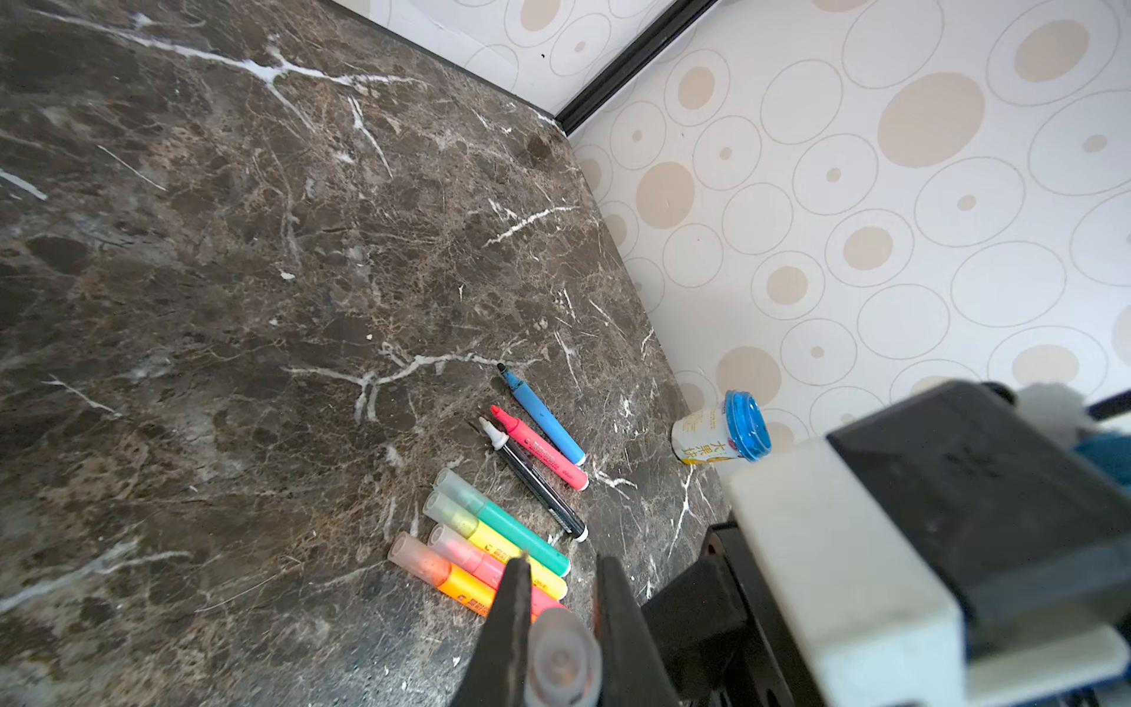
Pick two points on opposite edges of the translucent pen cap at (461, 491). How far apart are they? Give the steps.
Physical size ≈ 3.8 cm
Edge pixels: (437, 475), (483, 506)
Apparent size = √((483 − 437)² + (506 − 475)²) = 55 px
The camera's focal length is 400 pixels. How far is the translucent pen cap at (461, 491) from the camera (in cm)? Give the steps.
Depth = focal length × physical size / apparent size = 400 × 3.8 / 55 = 27.6 cm
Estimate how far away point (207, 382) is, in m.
0.192
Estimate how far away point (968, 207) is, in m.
0.519
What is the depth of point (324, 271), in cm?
25.9
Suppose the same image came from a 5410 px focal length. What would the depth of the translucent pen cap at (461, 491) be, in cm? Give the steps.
Depth = focal length × physical size / apparent size = 5410 × 3.8 / 55 = 373.8 cm
